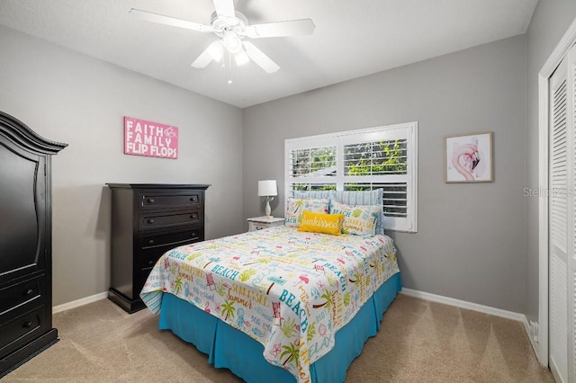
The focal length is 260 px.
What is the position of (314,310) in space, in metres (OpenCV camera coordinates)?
(0.14, 0.64, 1.38)

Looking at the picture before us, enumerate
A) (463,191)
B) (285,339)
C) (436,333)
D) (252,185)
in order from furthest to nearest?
(252,185) > (463,191) > (436,333) > (285,339)

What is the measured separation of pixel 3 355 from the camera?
1.74 metres

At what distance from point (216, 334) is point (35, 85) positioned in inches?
111

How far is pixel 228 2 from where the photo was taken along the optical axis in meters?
1.64

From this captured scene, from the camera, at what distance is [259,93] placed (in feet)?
12.8

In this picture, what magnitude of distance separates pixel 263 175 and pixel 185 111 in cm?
153

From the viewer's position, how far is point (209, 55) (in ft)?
7.23

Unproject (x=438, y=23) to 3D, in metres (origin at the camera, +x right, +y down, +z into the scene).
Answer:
(1.32, -1.47, 2.26)

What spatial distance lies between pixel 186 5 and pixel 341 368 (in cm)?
280

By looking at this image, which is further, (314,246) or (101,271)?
(101,271)

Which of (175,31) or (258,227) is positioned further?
(258,227)

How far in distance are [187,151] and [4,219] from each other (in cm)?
218

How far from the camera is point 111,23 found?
224 cm

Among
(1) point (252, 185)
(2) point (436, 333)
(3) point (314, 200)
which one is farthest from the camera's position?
(1) point (252, 185)

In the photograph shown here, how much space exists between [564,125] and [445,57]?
61.9 inches

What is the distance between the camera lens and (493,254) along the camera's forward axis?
2529mm

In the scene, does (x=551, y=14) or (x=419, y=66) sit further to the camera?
(x=419, y=66)

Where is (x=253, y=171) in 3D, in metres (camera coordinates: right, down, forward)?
(-0.60, -0.35, 4.49)

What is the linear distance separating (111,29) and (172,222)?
1.95 meters

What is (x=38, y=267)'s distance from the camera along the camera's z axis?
200 cm

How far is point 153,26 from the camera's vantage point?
2.28 meters

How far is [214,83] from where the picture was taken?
3521mm
